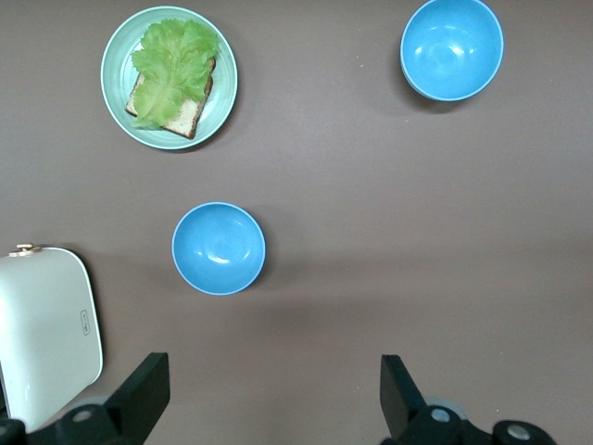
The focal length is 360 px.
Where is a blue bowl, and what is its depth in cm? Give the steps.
Position in the image: (451, 39)
Endpoints: (400, 50), (502, 50)
Apparent size = 502 - 400 = 102 px
True size ≈ 13.2 cm
Distance from the camera = focal length · true size / apparent size = 360 · 13.2 / 102 = 46.6 cm
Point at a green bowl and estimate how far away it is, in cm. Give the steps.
Position in the image: (118, 71)
Endpoints: (118, 27), (219, 127)
Apparent size = √((219 - 118)² + (127 - 27)²) = 142 px
True size ≈ 20.4 cm
Distance from the camera = focal length · true size / apparent size = 360 · 20.4 / 142 = 51.7 cm
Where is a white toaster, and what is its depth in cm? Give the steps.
Position in the image: (50, 338)
Endpoints: (51, 247), (51, 416)
Apparent size = 416 - 247 = 169 px
True size ≈ 23.9 cm
Distance from the camera = focal length · true size / apparent size = 360 · 23.9 / 169 = 50.9 cm
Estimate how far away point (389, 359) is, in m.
0.143
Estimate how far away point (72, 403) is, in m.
0.610
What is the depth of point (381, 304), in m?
0.564
